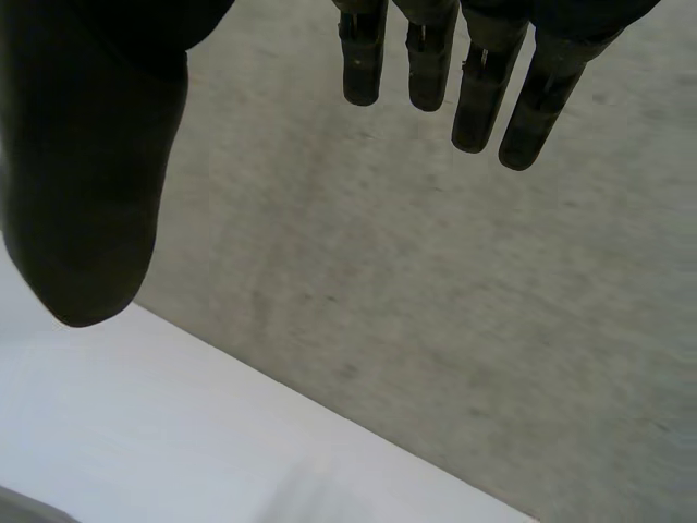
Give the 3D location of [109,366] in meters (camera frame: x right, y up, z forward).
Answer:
(-0.317, -0.147, 0.575)

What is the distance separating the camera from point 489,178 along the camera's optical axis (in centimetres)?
63.1

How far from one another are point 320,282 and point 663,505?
58.3cm

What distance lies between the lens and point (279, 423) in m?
0.604

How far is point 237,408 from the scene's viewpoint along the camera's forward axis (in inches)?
23.65

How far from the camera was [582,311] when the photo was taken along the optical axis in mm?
611

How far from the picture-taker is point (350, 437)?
0.643 metres

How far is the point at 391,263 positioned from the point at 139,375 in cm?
39.3

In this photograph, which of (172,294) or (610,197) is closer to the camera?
(610,197)

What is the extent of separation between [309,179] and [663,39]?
0.528 meters

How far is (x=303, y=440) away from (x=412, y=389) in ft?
0.613

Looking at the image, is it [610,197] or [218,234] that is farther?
[218,234]

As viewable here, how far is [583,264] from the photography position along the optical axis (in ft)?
1.995

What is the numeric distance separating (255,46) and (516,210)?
0.491 m

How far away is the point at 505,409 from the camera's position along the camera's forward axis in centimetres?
63.9

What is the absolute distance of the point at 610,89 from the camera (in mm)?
591

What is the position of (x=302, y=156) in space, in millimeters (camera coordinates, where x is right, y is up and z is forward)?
(-68, 163, 692)

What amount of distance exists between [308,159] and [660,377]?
1.977 ft

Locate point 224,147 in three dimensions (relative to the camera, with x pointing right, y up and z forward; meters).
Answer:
(-0.201, 0.185, 0.721)

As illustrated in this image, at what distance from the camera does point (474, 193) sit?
0.637m
